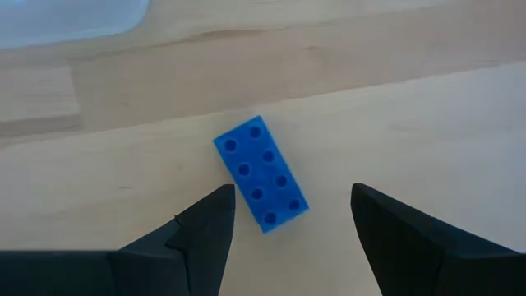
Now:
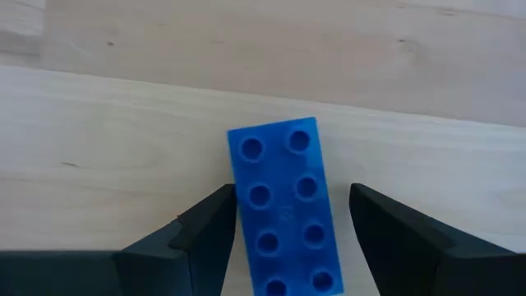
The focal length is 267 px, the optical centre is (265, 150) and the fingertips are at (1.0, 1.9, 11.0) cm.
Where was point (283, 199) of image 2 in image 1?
[257, 167]
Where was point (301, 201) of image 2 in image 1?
[267, 165]
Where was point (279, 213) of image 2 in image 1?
[257, 176]
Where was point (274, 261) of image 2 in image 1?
[263, 202]
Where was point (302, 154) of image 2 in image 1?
[259, 139]
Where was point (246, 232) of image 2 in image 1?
[242, 191]
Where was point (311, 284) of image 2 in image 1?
[288, 208]
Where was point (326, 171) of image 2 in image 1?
[277, 144]
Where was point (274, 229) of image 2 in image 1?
[257, 186]
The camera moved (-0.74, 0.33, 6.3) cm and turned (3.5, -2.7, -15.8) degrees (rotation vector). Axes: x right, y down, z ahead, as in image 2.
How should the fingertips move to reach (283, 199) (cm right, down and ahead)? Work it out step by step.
In image 1: (257, 167)
Lens distortion: small
Corrected for the turn = (257, 167) rotated by (-3.5, 2.7, 15.8) degrees = (263, 182)
Shift in x = 263 - 283 = -20 px
Pixels from centre = 263 - 265 = -2 px
Depth = (focal length * move right - pixels from centre * move ahead) / shift = (267 * (-0.74) - (-2) * 6.3) / (-20) = (-197.58 - (-12.6)) / (-20) = -184.98 / (-20) = 9.2 cm
Right of the camera = (x - centre x) * depth / focal length = (283 - 265) * 9.2 / 267 = 0.6 cm
Down from the camera = (y - centre y) * depth / focal length = (199 - 150) * 9.2 / 267 = 1.7 cm
From the fingertips = (right, down, depth) - fingertips = (0.6, 1.7, 9.2) - (1.0, 1.9, 11.0) = (-0.4, -0.2, -1.8) cm
Between the fingers? yes
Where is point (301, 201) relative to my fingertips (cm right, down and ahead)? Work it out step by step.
In image 1: (267, 165)
Lens distortion: small
Corrected for the turn = (267, 165) rotated by (-3.5, 2.7, 15.8) degrees = (273, 183)
Shift in x = 273 - 301 = -28 px
Pixels from centre = 273 - 265 = 8 px
Depth = (focal length * move right - pixels from centre * move ahead) / shift = (267 * (-0.74) - 8 * 6.3) / (-28) = (-197.58 - 50.4) / (-28) = -247.98 / (-28) = 8.9 cm
Right of the camera = (x - centre x) * depth / focal length = (301 - 265) * 8.9 / 267 = 1.2 cm
Down from the camera = (y - centre y) * depth / focal length = (201 - 150) * 8.9 / 267 = 1.7 cm
From the fingertips = (right, down, depth) - fingertips = (1.2, 1.7, 8.9) - (1.0, 1.9, 11.0) = (0.2, -0.2, -2.1) cm
Between the fingers? yes
